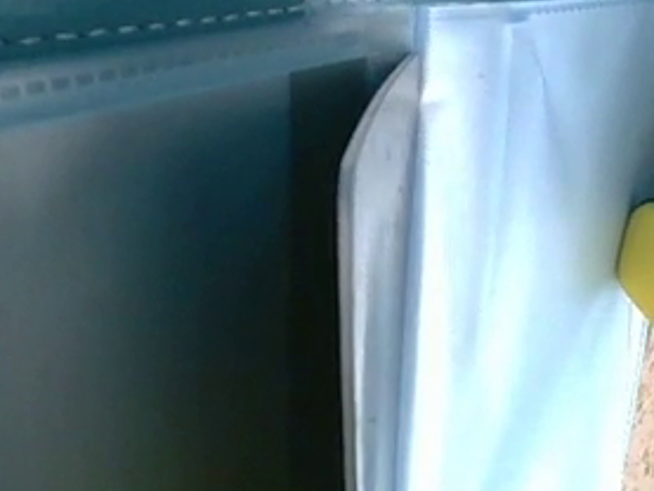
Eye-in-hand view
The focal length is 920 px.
Please report the distance between the lens and the spot at pixel (x=605, y=369).
Answer: roughly 16.4 cm
Please report the distance between the lens and the cards near (x=388, y=270).
Answer: roughly 10.6 cm
Please report the distance between the lens and the spot at pixel (x=230, y=419).
Answer: roughly 9.2 cm
Please report the distance between the lens and the spot at pixel (x=81, y=263).
Answer: roughly 7.5 cm
Please report the distance between the lens and the spot at pixel (x=381, y=215).
Answer: roughly 10.0 cm
Please report the distance between the lens and the spot at pixel (x=390, y=296).
Answer: roughly 10.8 cm
Looking at this photo, what's the depth of the spot at pixel (x=449, y=267)?
Answer: roughly 11.7 cm
